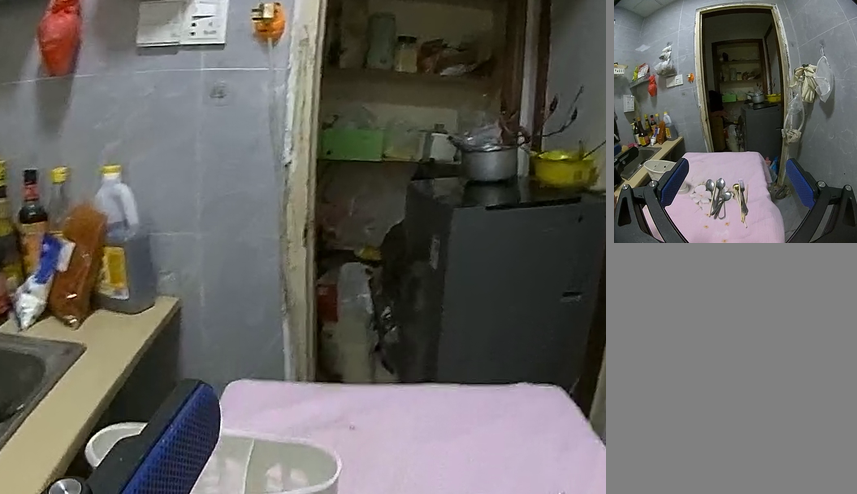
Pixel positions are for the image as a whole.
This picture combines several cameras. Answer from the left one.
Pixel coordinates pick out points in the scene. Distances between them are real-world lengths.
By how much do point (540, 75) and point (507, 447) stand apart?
5.735ft

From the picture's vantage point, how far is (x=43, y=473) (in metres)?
0.456

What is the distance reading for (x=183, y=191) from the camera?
91.0 cm

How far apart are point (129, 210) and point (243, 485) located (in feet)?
1.933

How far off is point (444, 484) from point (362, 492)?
8.7 centimetres

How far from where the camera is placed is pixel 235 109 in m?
0.866

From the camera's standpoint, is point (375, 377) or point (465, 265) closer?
point (465, 265)

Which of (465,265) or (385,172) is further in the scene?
(385,172)

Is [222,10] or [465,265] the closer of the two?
[222,10]

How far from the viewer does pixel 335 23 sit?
2004mm

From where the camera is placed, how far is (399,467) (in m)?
0.494

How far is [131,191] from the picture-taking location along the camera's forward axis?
91.6 centimetres

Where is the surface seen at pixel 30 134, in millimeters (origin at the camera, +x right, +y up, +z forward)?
(-574, 218, 902)

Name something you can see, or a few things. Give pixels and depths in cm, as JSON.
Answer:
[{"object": "pink cloth", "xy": [400, 432], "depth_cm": 54.8}, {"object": "open doorway", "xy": [480, 82], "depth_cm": 205.8}]

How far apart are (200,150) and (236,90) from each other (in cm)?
12.4

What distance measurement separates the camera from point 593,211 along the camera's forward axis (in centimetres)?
124.5

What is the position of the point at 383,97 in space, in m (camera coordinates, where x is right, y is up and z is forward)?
(0.338, 0.661, 2.134)

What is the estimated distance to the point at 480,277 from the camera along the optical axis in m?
1.281
